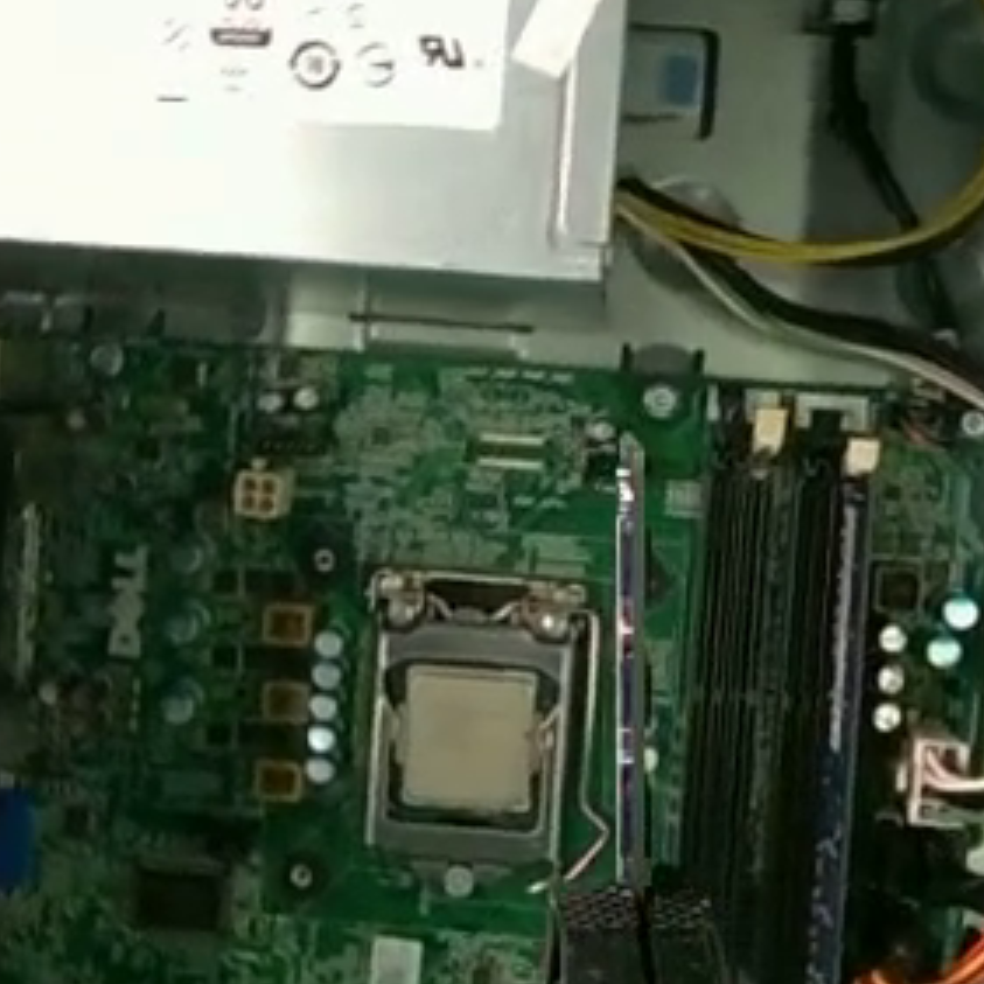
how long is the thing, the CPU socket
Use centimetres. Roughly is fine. ~7cm
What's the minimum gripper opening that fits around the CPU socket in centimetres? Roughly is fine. ~5cm
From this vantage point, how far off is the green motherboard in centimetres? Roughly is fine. ~33cm
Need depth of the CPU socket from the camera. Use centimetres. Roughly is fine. ~32cm
